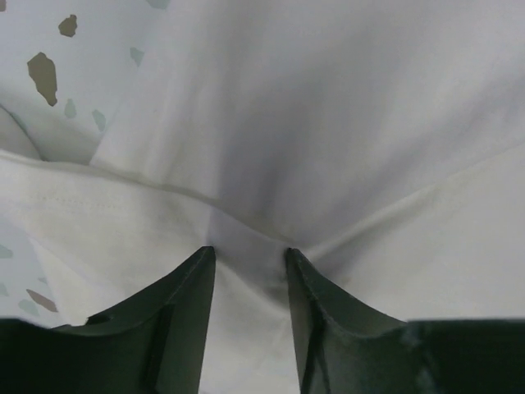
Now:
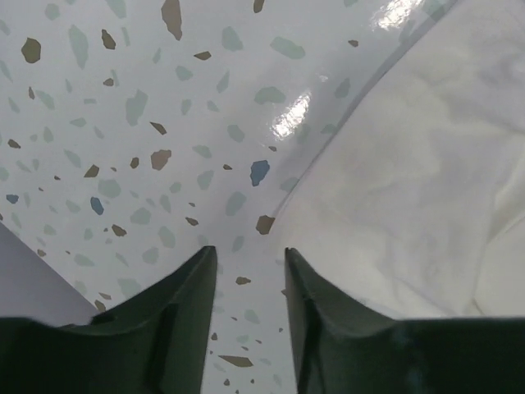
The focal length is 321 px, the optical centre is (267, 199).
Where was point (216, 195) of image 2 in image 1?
out of view
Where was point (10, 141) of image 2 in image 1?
out of view
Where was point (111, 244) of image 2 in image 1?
out of view
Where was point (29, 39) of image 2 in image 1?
out of view
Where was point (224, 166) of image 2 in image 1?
out of view
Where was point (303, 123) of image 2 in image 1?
out of view
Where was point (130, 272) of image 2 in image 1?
out of view
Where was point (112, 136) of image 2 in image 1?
out of view
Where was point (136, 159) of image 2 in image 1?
out of view
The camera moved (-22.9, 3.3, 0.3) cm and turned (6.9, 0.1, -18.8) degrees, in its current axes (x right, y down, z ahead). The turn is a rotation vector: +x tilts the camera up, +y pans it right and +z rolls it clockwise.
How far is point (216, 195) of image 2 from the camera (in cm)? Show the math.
In image 1: out of view, so can't triangulate
Depth ≈ 22.4 cm
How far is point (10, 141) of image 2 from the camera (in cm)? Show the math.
In image 1: out of view, so can't triangulate
Depth ≈ 25.8 cm
